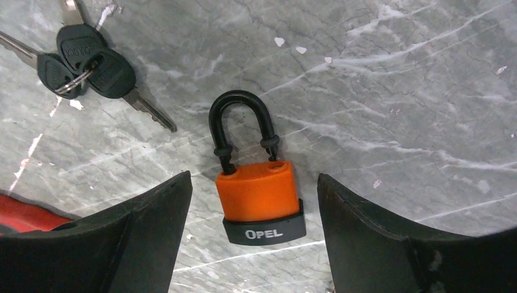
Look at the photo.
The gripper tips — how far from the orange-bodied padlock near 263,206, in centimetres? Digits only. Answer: 1.7
